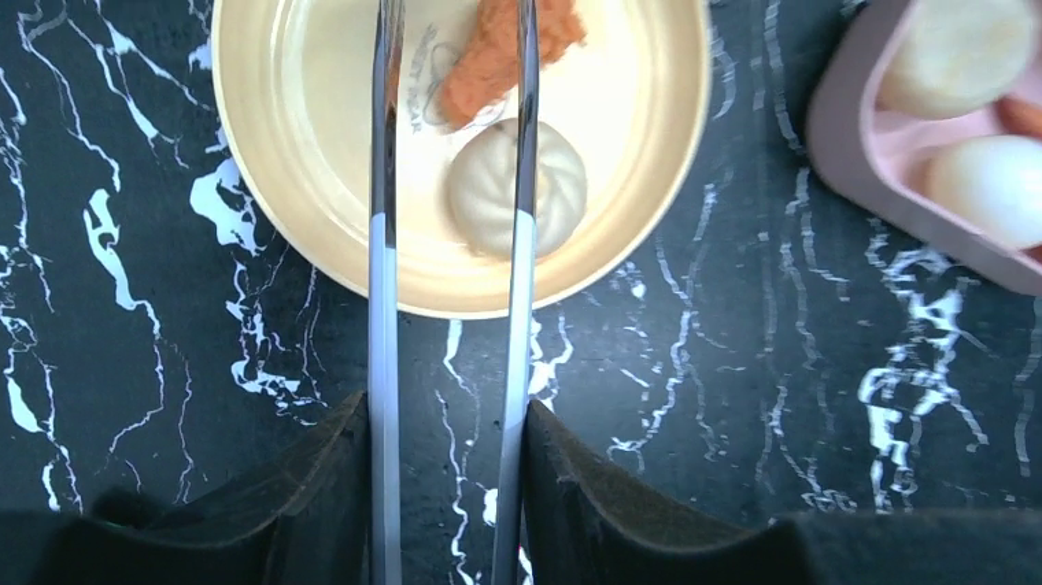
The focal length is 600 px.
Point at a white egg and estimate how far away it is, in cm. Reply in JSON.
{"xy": [989, 171], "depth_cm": 25.7}
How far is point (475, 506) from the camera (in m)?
0.303
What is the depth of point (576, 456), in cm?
10.0
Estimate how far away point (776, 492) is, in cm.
32.4
